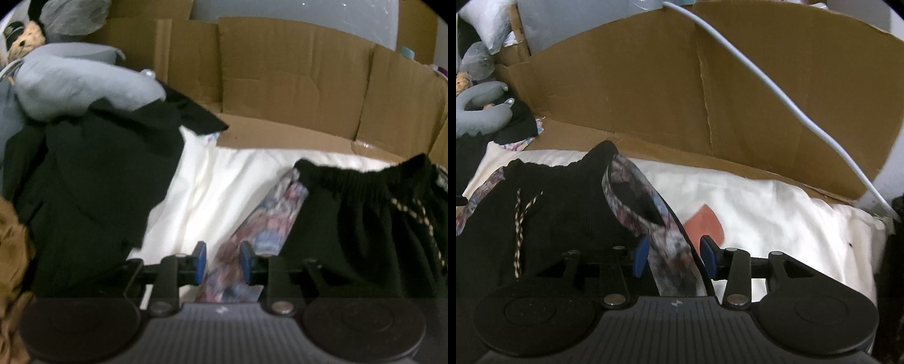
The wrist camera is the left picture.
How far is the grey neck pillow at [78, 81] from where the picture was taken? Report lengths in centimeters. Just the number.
16.1
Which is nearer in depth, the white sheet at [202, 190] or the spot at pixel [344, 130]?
white sheet at [202, 190]
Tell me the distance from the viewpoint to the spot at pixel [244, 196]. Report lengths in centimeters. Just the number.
24.2
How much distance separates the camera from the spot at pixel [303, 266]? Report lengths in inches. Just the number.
3.4
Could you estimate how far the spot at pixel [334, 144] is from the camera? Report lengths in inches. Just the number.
13.3
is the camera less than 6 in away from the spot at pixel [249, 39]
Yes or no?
no
